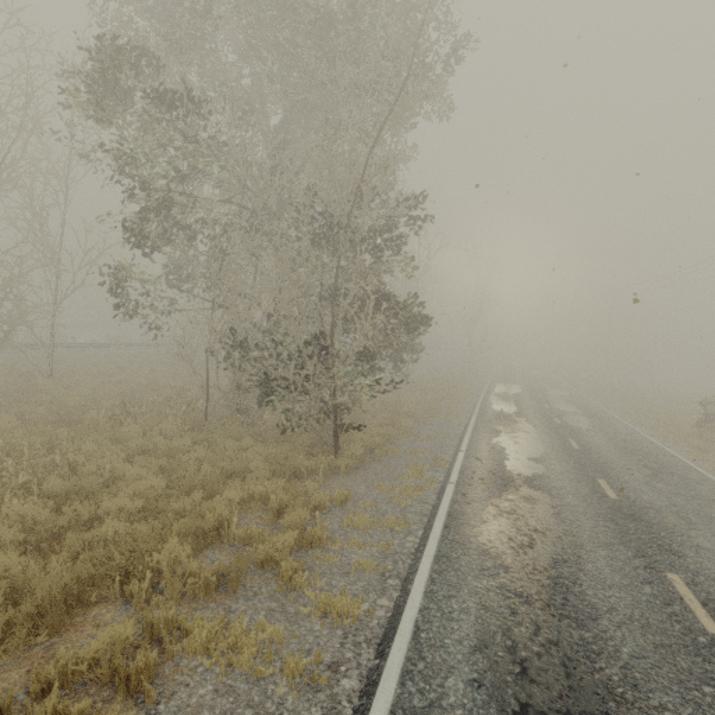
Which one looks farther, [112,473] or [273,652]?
[112,473]

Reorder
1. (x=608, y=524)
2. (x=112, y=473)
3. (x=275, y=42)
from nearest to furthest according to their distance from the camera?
(x=608, y=524), (x=112, y=473), (x=275, y=42)

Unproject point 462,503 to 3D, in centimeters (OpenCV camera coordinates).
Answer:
(221, 306, 943)

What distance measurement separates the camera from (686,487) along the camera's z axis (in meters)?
11.8

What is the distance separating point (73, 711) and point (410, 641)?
10.7 ft

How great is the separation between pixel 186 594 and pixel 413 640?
2980mm

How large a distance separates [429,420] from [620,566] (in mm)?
12442

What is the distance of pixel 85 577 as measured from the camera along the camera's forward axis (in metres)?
5.90

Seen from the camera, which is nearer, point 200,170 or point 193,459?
point 193,459

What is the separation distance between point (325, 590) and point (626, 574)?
4550 millimetres

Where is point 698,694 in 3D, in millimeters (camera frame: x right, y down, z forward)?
(3425, 3373, 4518)

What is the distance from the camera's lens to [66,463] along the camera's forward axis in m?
9.77

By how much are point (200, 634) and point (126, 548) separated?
5.42 feet

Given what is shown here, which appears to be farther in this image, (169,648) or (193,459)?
(193,459)

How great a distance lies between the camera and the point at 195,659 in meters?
4.87

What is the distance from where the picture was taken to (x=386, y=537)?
8034 mm

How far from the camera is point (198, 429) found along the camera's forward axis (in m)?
13.9

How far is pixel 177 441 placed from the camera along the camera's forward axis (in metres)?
12.1

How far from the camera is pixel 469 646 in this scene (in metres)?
5.09

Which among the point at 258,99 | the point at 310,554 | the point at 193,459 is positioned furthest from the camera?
the point at 258,99

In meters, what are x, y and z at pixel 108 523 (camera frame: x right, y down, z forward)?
(-3.75, 2.49, 6.90)
